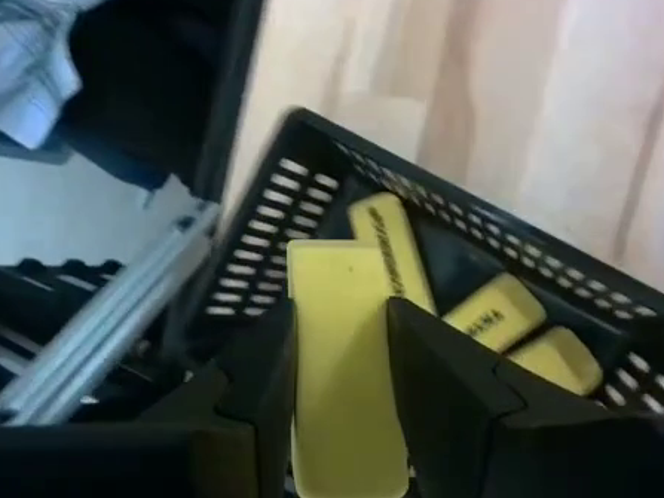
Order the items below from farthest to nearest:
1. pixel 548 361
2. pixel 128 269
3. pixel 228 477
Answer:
pixel 128 269 → pixel 548 361 → pixel 228 477

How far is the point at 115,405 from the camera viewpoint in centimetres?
26.2

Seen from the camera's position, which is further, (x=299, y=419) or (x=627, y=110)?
(x=627, y=110)

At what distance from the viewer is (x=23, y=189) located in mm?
1367

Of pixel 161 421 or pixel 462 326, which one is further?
pixel 462 326

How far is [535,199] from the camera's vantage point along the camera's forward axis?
197 mm

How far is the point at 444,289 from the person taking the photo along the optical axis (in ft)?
0.69

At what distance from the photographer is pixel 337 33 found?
0.23 m

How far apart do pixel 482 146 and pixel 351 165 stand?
0.06 metres

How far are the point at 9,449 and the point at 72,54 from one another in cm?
67.8

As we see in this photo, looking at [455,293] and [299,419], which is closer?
[299,419]

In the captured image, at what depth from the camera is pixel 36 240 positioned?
1.33 meters

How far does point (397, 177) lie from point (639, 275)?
0.10 metres

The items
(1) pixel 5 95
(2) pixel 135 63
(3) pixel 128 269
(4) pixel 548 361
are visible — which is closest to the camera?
(4) pixel 548 361

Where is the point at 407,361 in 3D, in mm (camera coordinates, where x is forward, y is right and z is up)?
(95, 14, -22)

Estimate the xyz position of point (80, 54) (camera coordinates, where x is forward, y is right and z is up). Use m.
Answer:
(0.585, -0.316, 0.245)

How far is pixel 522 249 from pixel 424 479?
100mm

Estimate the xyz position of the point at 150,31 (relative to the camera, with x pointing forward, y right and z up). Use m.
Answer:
(0.591, -0.229, 0.274)

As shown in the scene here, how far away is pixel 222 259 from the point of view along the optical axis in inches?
7.61

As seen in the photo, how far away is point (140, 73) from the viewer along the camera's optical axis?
1.899 ft

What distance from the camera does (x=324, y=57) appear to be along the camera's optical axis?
235 mm

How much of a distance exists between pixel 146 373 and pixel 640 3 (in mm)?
291

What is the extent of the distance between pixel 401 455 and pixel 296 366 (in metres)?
0.03
